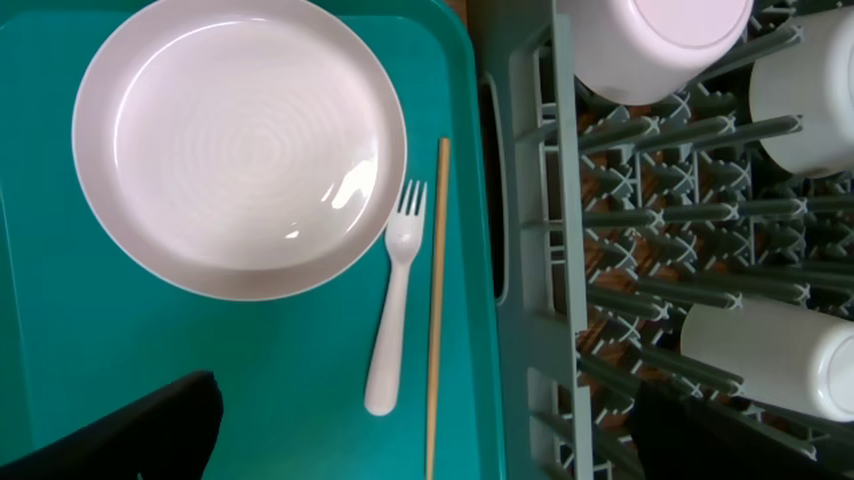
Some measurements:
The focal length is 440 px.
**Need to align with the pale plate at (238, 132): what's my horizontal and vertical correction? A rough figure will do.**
Just 12 centimetres to the left and 1 centimetre up.

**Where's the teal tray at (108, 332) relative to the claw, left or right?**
Hmm, left.

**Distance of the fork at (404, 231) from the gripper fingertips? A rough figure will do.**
About 20 centimetres straight-line.

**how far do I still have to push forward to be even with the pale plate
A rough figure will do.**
20 centimetres along the approach axis.

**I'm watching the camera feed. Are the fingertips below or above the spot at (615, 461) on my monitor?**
The fingertips appear above the spot at (615, 461) in the shot.

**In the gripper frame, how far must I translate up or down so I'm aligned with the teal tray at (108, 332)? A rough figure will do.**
The up/down move of the end effector in its own frame that lines it up with the teal tray at (108, 332) is 9 centimetres down.

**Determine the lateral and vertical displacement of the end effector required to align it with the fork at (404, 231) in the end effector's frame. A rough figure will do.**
To line the gripper up with the fork at (404, 231) in its own frame, it should move 2 centimetres to the left and 5 centimetres down.

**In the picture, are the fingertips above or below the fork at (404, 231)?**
The fingertips appear below the fork at (404, 231) in the picture.

